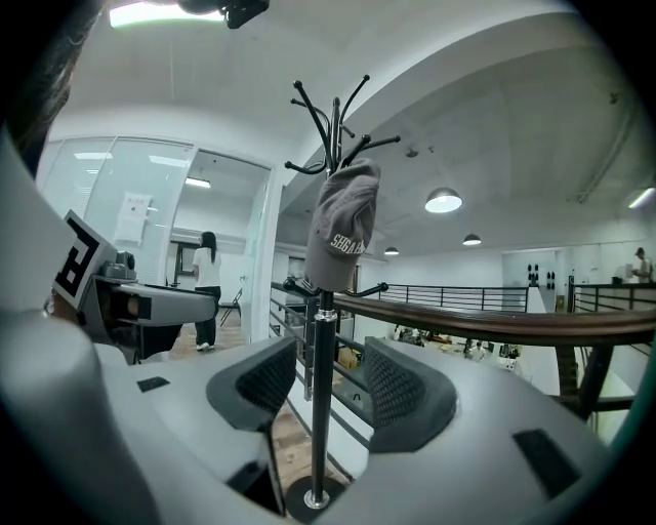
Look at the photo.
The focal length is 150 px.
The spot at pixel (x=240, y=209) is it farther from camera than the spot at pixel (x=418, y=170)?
yes

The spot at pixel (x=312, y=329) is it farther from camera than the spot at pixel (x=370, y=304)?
yes

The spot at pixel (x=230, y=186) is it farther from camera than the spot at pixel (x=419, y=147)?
yes

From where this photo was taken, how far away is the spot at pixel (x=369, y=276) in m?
7.18

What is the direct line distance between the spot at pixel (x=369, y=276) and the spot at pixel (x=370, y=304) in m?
6.78

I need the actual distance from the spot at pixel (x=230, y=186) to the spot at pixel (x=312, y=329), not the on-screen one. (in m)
3.93

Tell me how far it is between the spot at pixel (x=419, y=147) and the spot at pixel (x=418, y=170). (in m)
0.64

